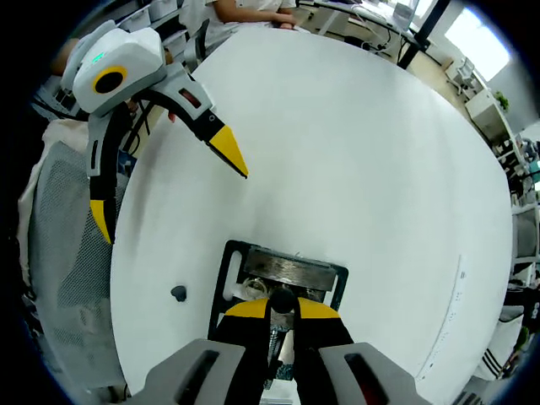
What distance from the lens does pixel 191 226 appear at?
0.192 m

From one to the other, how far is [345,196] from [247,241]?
4.96 inches

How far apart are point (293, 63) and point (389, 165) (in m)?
0.248

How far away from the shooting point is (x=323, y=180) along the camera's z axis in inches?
8.11

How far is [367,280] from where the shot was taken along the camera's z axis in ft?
0.623

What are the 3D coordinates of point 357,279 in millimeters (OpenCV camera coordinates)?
(94, 77, 190)

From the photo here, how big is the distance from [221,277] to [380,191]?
0.221 metres

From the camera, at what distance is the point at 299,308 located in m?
0.094

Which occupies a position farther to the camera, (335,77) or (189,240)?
(335,77)

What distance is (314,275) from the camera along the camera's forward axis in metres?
0.147

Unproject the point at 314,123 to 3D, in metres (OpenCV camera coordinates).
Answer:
(0.048, -0.126, 0.219)

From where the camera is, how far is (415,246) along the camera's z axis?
0.198 m

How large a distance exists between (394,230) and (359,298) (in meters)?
0.099

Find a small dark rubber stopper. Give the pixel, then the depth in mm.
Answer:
[283, 300], 119 mm

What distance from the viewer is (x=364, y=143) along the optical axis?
0.714 ft

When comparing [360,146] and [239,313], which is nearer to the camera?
[239,313]

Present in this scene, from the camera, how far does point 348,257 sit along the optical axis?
0.634 ft
